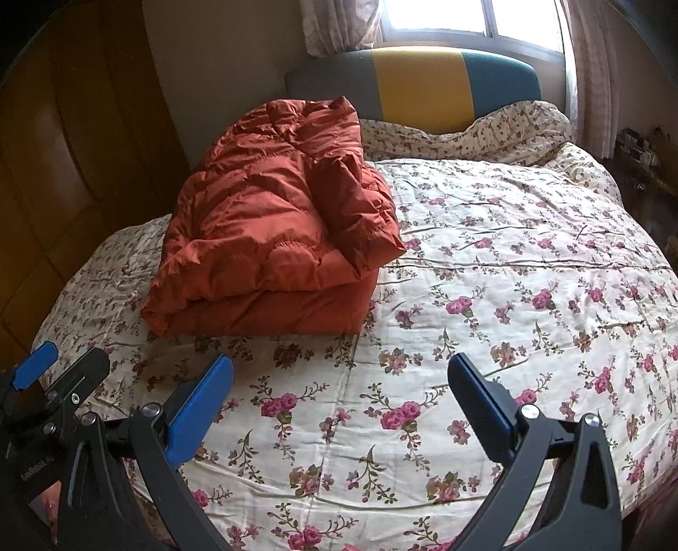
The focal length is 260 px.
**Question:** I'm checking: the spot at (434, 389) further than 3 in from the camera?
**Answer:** Yep

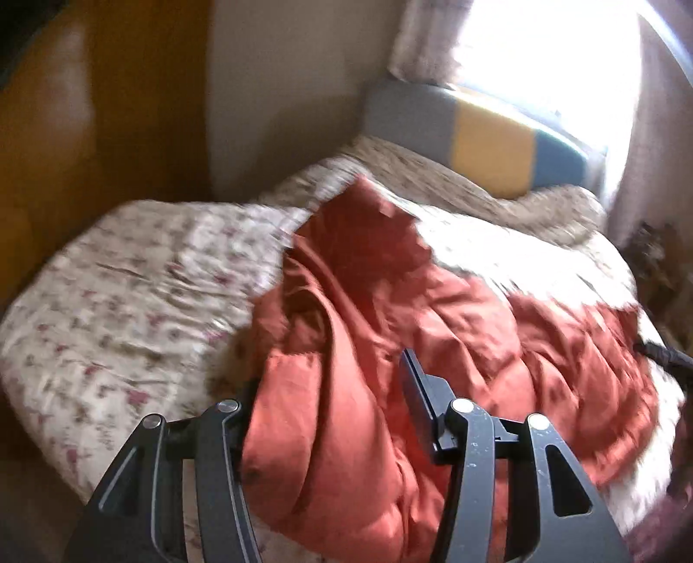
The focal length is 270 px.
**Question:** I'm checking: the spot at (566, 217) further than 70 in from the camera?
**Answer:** Nope

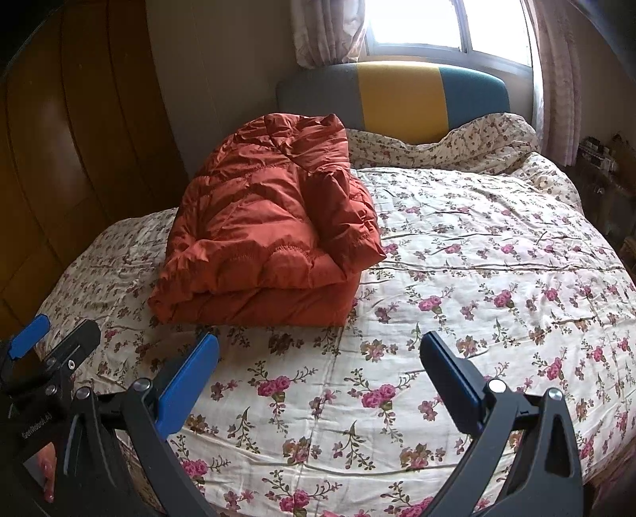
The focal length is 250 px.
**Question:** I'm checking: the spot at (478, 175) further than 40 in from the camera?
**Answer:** Nope

